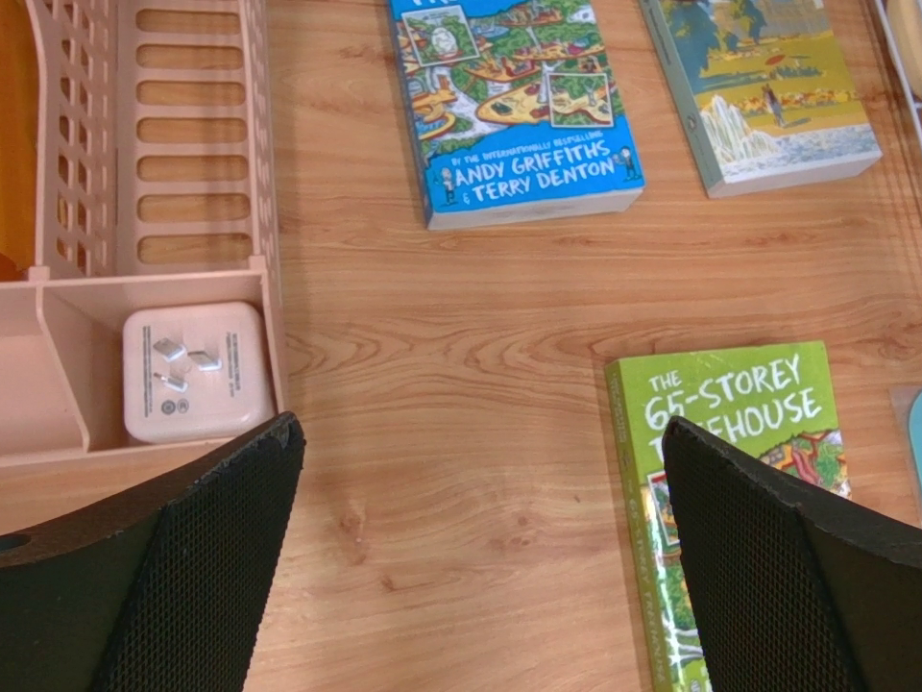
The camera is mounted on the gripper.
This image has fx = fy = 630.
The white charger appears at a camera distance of 26 cm.
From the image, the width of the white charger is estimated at 6 cm.
